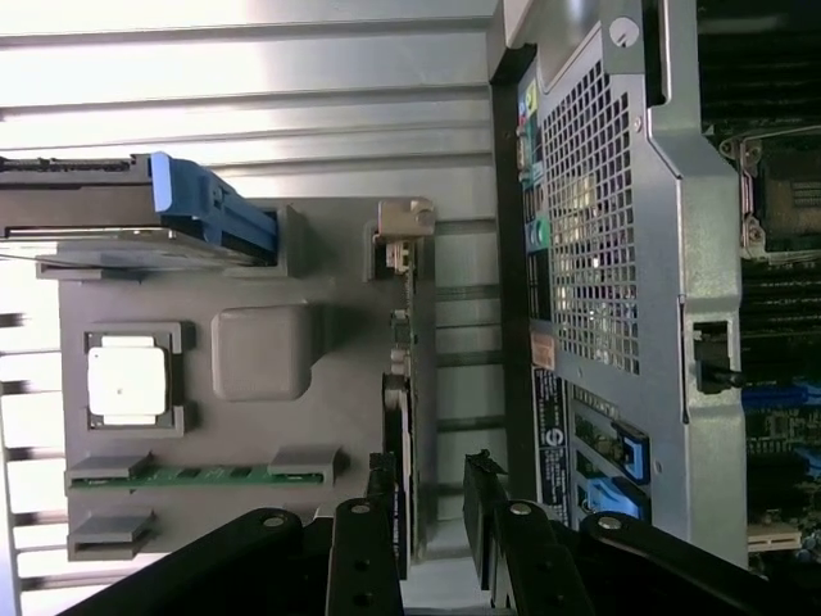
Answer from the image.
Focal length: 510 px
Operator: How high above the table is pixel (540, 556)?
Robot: 21.3 centimeters.
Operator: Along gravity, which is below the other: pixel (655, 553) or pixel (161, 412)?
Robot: Pixel (161, 412).
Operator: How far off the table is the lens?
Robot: 30.0 centimeters.
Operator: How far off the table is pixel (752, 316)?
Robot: 1.7 centimeters.
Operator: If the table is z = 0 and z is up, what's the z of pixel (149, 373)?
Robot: 1.8 centimeters.
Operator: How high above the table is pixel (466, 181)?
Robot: 0.0 centimeters.
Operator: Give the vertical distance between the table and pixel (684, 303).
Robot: 16.6 centimeters.
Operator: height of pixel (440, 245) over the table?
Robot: 0.0 centimeters.
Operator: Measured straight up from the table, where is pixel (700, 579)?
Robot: 22.0 centimeters.
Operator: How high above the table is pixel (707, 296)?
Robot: 16.6 centimeters.
